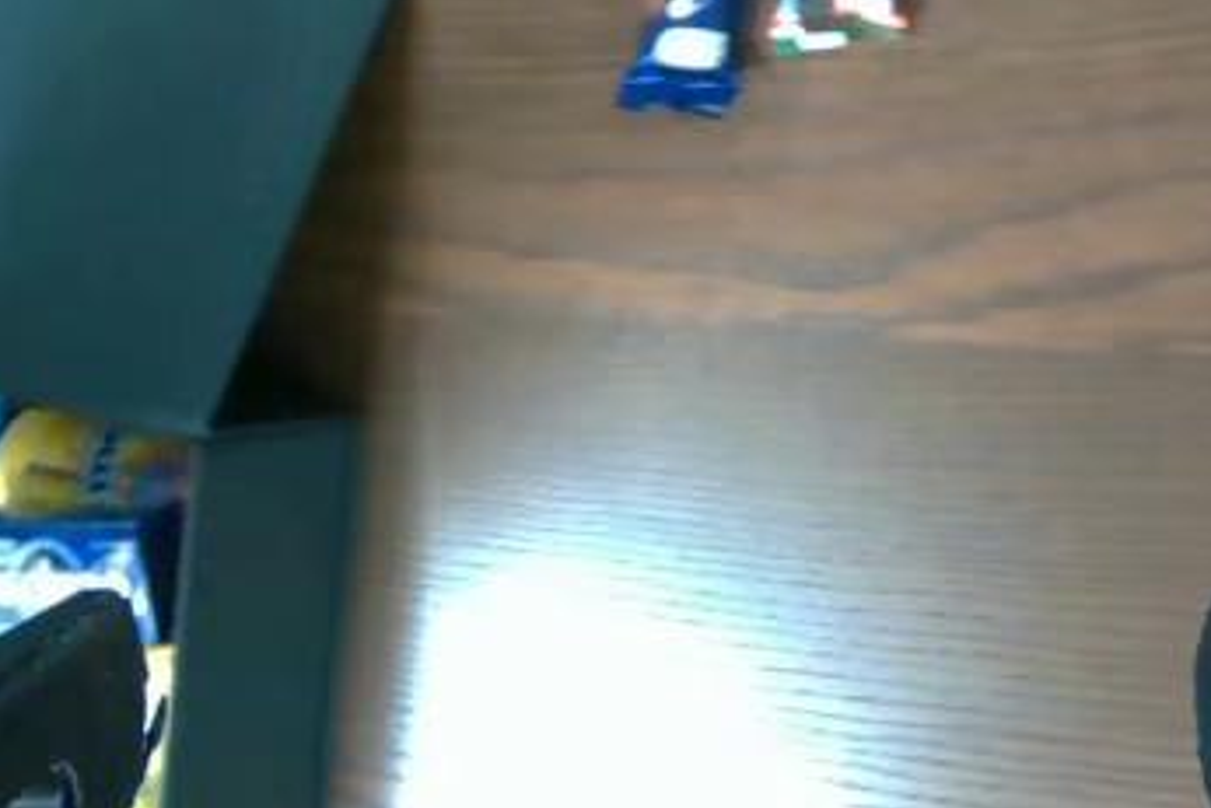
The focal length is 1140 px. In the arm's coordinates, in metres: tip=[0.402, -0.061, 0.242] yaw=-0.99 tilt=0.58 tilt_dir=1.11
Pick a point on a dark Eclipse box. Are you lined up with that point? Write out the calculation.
Dark Eclipse box: at (29, 260)
Going straight down, the gripper lands at: (927, 430)
Gap right in the image ≈ -0.277 m
Gap up in the image ≈ 0.049 m
Image right, in the arm's axes = (cos(yaw), sin(yaw)) = (cos(-0.99), sin(-0.99)) = (0.549, -0.836)
Image up, in the arm's axes = (-sin(yaw), cos(yaw)) = (0.836, 0.549)
Move = gap right × image right + gap up × image up = -0.277 × (0.549, -0.836) + 0.049 × (0.836, 0.549) = (-0.111, 0.258) m
Target = tip + move = (0.402, -0.061) + (-0.111, 0.258) = (0.291, 0.197) m
Length of the move = √((-0.111)² + 0.258²) = 0.281 m
Lined up (within 0.02 m)? 0.281 ≥ 0.02, so no
